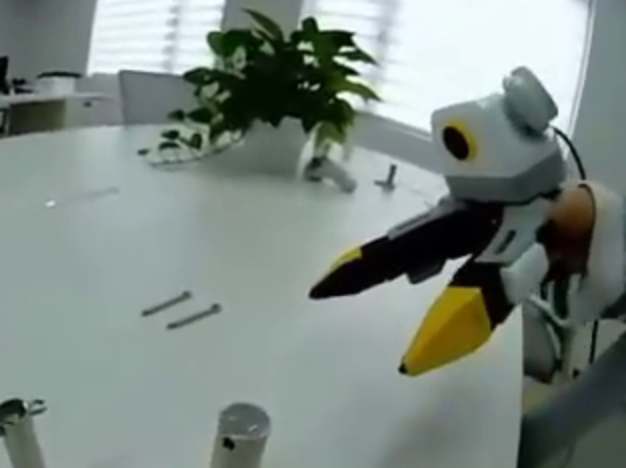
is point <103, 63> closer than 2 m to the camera Nope
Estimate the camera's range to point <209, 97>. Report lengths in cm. 88.8 cm
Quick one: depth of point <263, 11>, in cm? 271.3 cm
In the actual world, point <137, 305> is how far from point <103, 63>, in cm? 425.2 cm
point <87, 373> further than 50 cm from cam Nope
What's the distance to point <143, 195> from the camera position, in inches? 22.8 in
